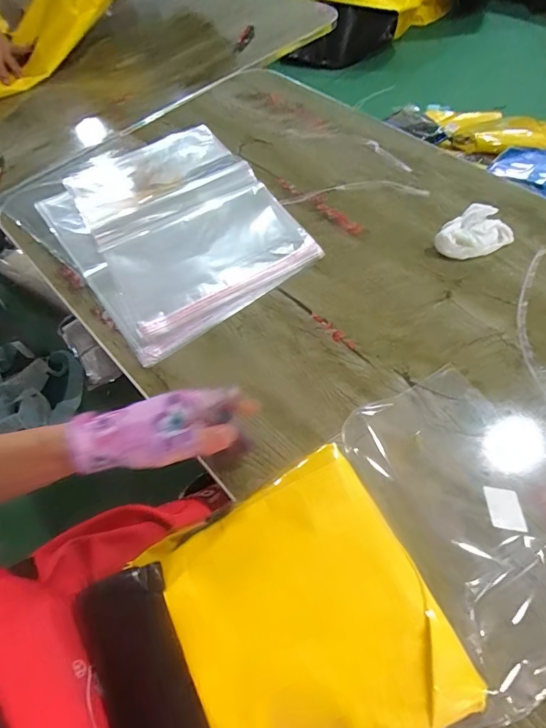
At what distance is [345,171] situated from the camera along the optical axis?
2.176ft

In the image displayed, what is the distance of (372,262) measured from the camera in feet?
1.851

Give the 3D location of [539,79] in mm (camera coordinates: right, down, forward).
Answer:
(1061, -1134, 1627)

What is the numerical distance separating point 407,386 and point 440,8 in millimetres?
2344

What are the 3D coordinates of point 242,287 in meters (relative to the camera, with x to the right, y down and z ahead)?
(-0.041, -0.103, 0.550)

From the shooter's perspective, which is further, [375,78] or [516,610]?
[375,78]

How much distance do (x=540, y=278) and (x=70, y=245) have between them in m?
0.653

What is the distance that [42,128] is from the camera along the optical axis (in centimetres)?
81.3

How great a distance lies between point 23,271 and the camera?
120.3cm

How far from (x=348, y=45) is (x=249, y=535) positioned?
6.777 feet

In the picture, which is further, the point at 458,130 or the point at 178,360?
the point at 458,130

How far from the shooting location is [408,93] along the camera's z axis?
164.4 centimetres

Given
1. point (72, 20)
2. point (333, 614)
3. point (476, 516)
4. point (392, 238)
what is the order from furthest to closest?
point (72, 20), point (392, 238), point (476, 516), point (333, 614)

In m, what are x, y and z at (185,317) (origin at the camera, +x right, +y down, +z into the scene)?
(-0.115, -0.061, 0.534)

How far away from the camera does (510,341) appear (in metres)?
0.479

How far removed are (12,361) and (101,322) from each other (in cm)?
66.9

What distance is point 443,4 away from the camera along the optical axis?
1.923 metres

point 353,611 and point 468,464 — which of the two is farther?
point 468,464

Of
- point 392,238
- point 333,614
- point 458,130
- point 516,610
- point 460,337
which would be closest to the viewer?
point 333,614

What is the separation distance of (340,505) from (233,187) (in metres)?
0.526

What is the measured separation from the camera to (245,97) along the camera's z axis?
805mm

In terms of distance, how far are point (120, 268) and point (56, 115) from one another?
0.507 metres

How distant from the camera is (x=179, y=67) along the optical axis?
0.887m
